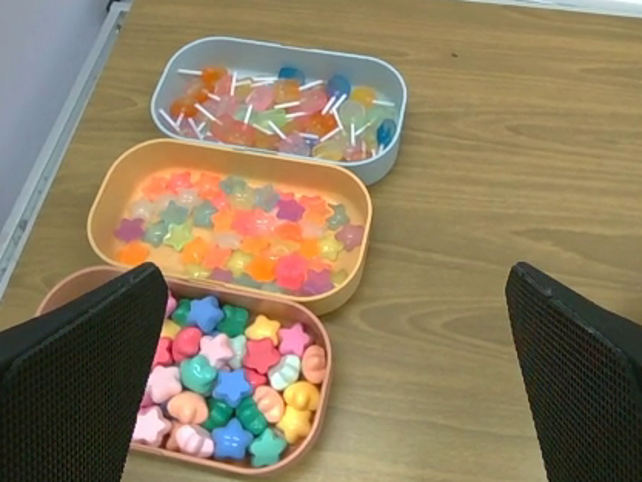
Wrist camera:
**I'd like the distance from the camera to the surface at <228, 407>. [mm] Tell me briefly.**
The surface at <228, 407> is at a depth of 375 mm.

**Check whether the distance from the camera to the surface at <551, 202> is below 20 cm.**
no

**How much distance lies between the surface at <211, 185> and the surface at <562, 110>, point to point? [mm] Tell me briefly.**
The surface at <211, 185> and the surface at <562, 110> are 289 mm apart.

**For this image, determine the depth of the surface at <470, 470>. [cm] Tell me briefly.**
Looking through the camera, the surface at <470, 470> is about 37.2 cm away.

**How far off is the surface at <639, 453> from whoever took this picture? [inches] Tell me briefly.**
The estimated depth of the surface at <639, 453> from the camera is 3.2 in.

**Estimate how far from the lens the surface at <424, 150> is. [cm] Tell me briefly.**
Relative to the camera, the surface at <424, 150> sits at a depth of 47.3 cm.

